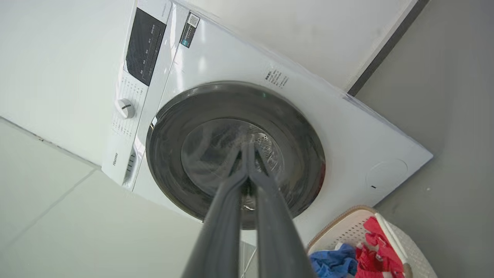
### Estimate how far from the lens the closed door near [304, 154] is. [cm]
Its depth is about 46.7 cm.

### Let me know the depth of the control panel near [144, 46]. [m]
That's 0.430 m.

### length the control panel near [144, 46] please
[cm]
14.8 cm end to end.

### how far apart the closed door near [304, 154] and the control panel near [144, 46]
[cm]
Best guess: 45.2 cm.

